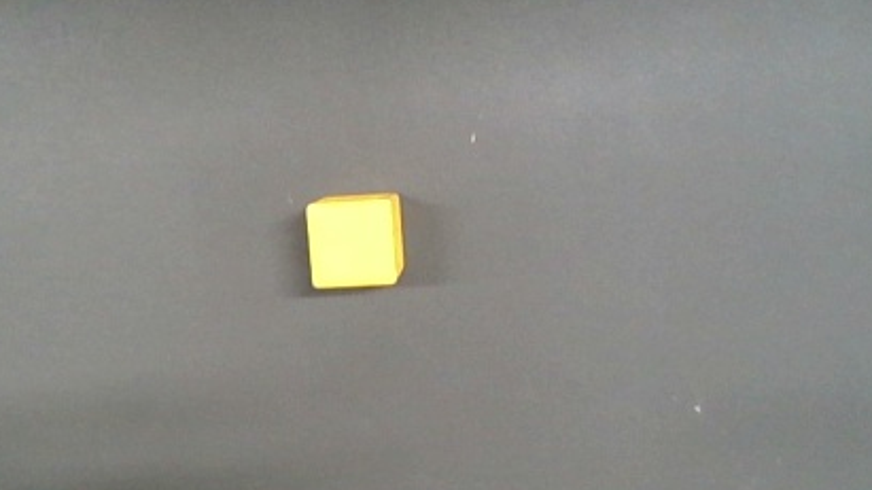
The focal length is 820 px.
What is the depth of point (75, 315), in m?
0.538
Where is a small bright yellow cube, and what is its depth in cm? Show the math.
Position in the image: (355, 245)
Endpoints: (308, 244), (401, 238)
Apparent size = sqrt((401 - 308)**2 + (244 - 238)**2) = 93 px
True size ~ 5.4 cm
Distance = focal length * true size / apparent size = 820 * 5.4 / 93 = 47.6 cm
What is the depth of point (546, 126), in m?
0.519
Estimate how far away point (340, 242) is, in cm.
48.0
